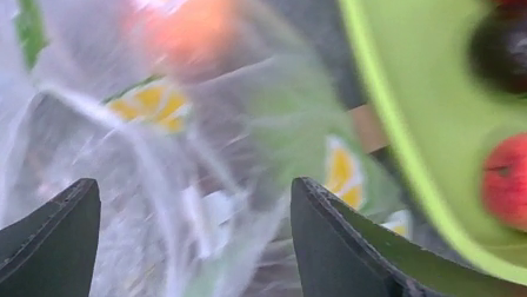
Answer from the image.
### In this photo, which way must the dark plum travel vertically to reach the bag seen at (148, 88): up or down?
down

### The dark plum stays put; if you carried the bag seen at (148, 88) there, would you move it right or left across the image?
right

